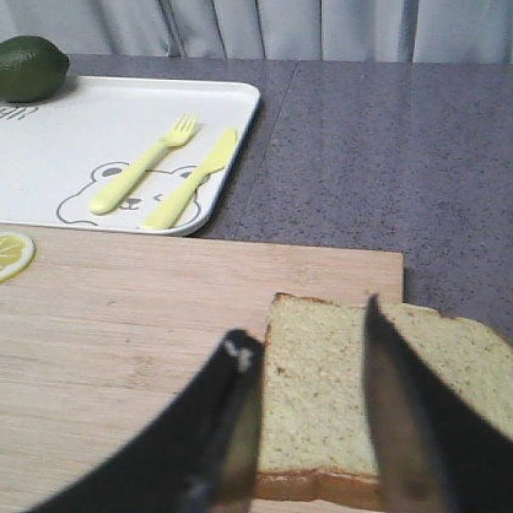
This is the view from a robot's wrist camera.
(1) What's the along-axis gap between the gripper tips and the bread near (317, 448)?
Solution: approx. 12.6 centimeters
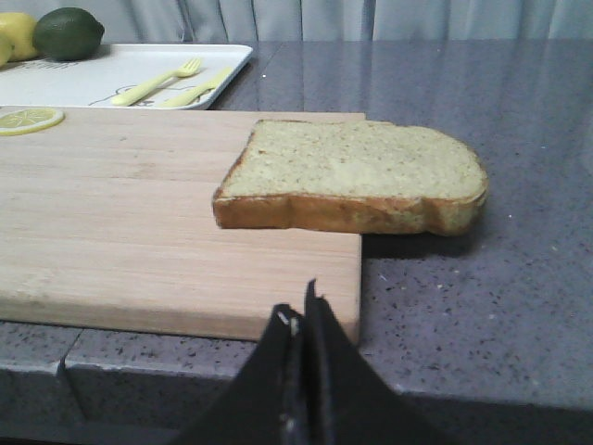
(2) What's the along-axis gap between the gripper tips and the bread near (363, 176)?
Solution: approx. 14.4 centimeters
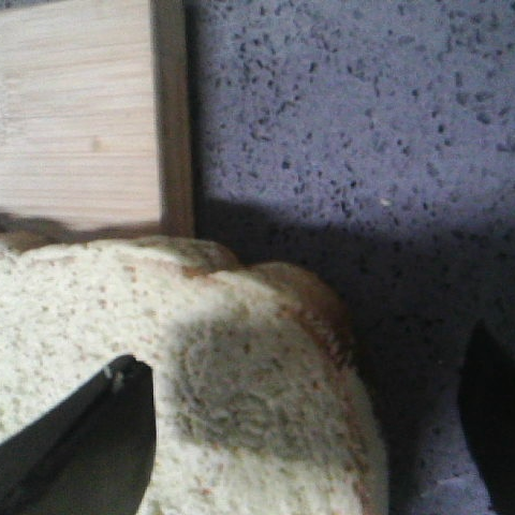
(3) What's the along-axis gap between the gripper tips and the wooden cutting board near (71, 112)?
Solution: approx. 6.6 centimeters
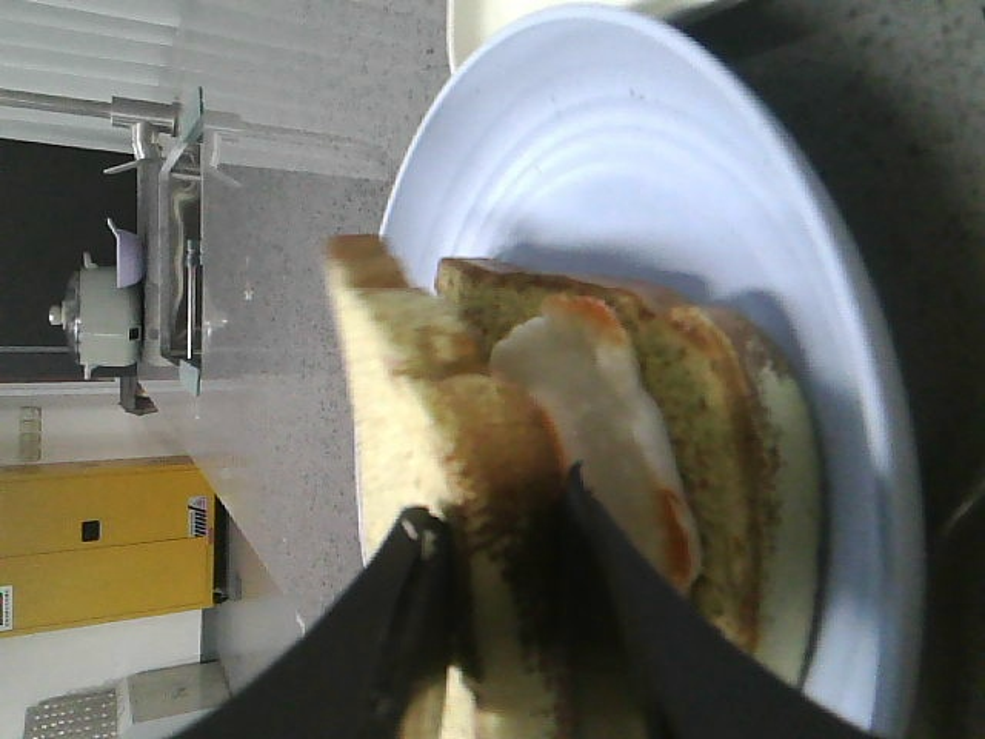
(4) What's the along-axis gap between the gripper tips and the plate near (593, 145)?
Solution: approx. 9.9 centimeters
